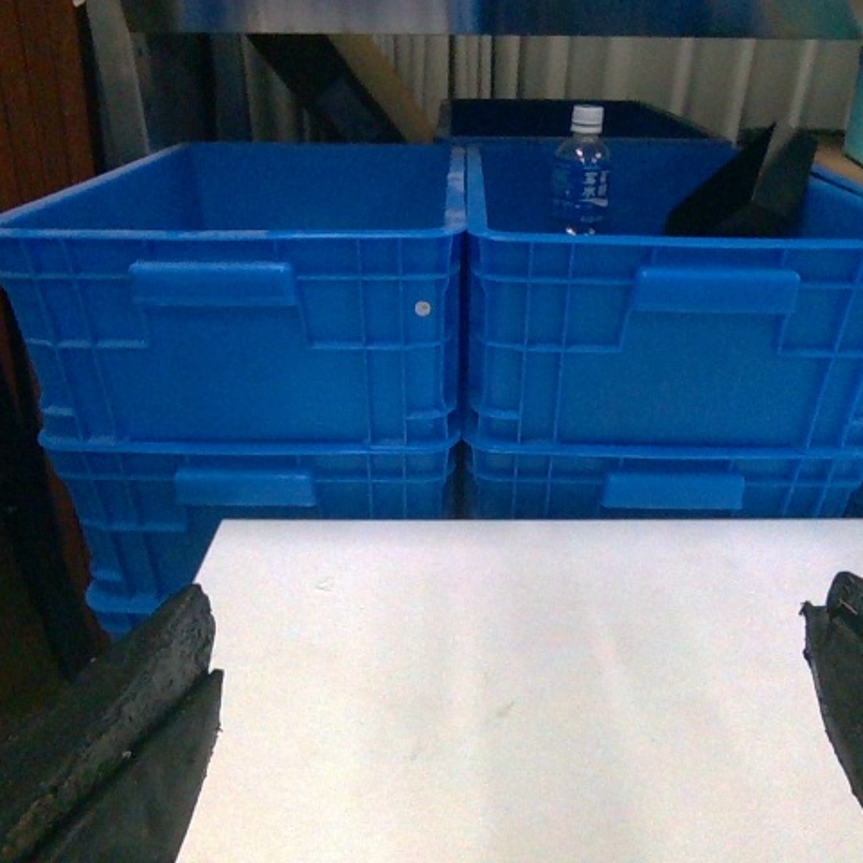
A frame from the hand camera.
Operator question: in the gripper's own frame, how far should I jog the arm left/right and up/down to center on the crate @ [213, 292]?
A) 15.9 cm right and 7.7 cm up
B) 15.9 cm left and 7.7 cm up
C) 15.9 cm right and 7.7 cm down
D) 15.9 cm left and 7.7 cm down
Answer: D
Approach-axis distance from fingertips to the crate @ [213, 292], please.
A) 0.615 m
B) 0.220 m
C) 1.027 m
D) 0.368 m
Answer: D
